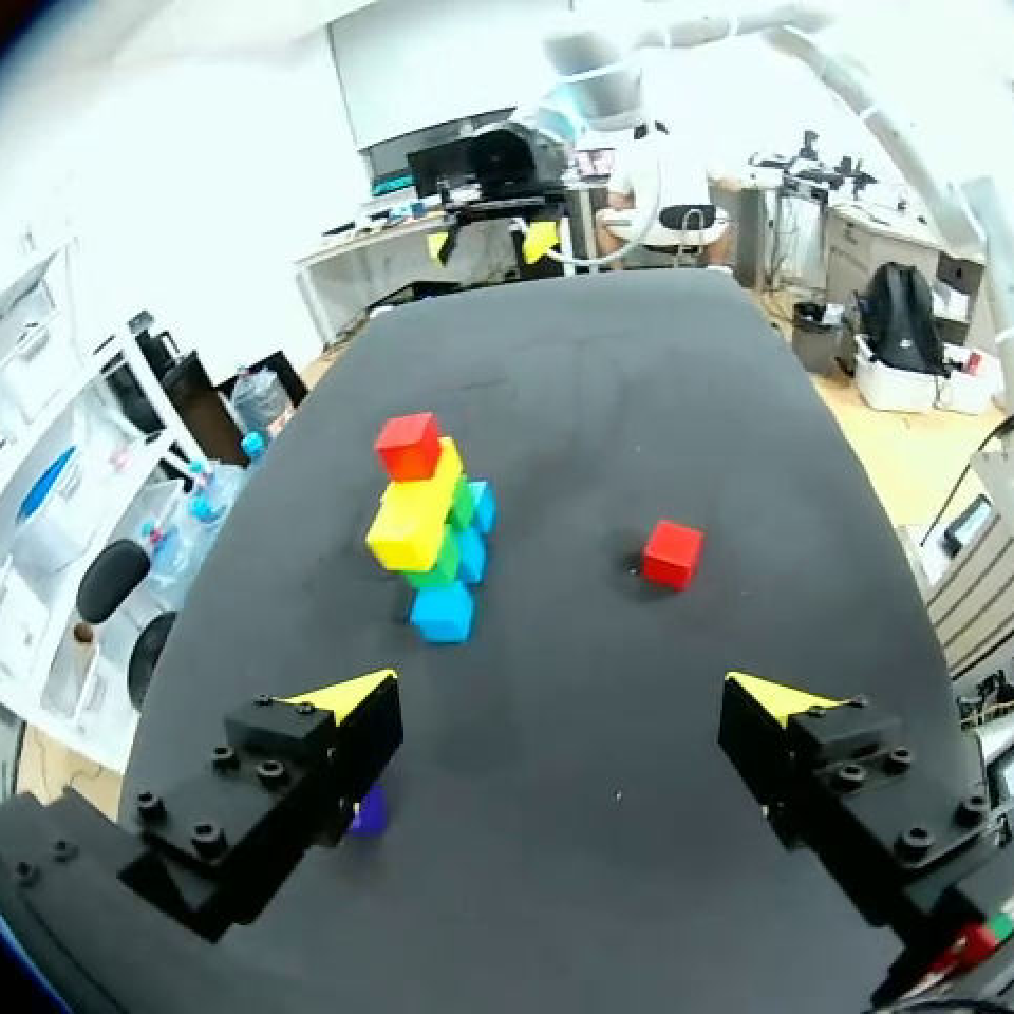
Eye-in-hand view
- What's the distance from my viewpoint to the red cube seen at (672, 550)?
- The red cube seen at (672, 550) sits about 28.2 cm away.
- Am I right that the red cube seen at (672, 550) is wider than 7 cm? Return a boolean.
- false
